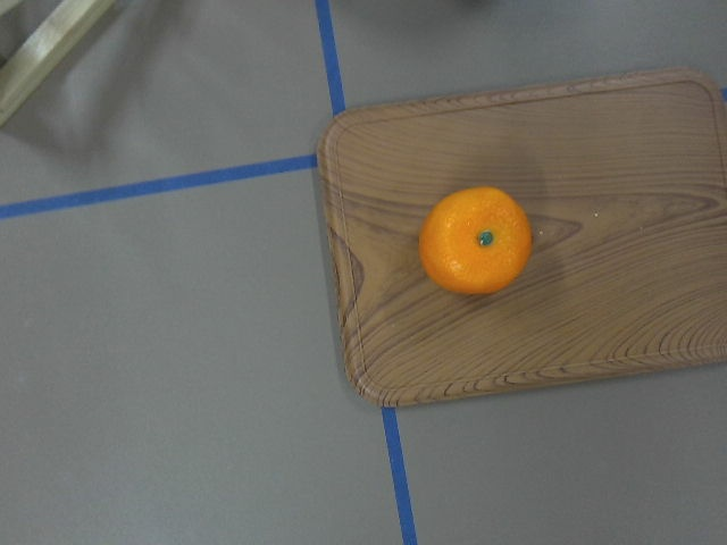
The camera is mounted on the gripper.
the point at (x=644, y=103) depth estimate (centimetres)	38.8
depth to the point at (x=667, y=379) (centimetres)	38.7
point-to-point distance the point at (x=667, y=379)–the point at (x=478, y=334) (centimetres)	14.4
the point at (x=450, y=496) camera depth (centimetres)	38.4
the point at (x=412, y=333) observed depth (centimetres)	38.1
